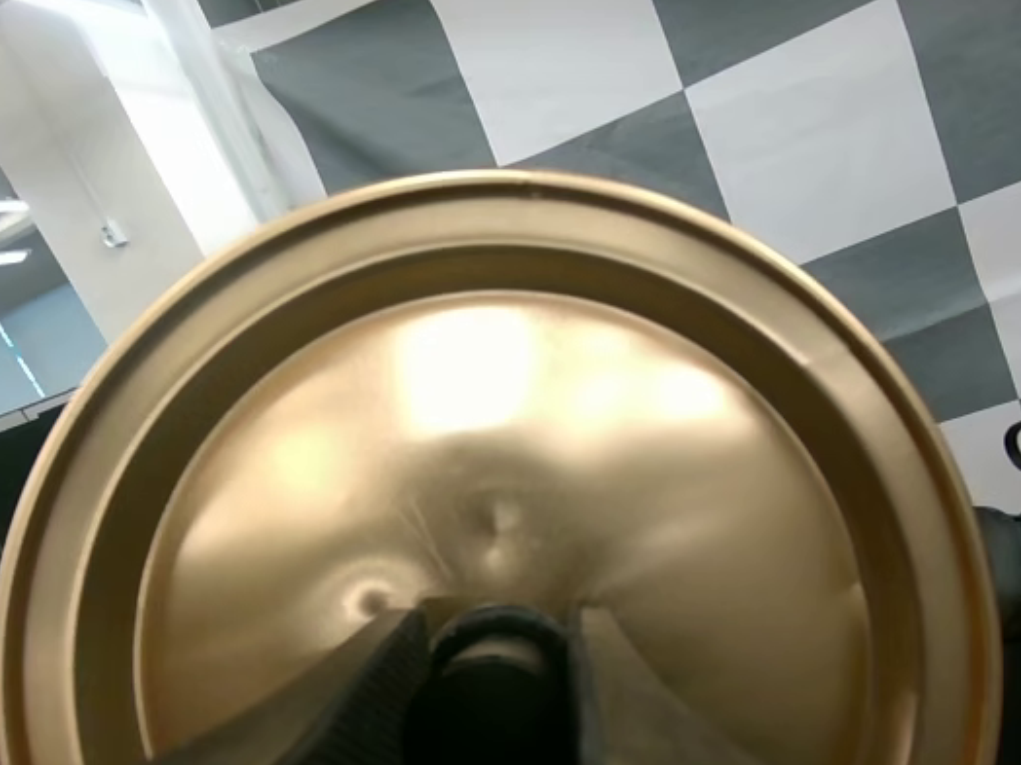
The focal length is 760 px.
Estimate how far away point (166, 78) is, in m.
3.620
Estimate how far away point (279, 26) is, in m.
0.600
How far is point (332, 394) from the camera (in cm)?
14.7
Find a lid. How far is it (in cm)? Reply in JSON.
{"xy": [548, 392], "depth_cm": 14.7}
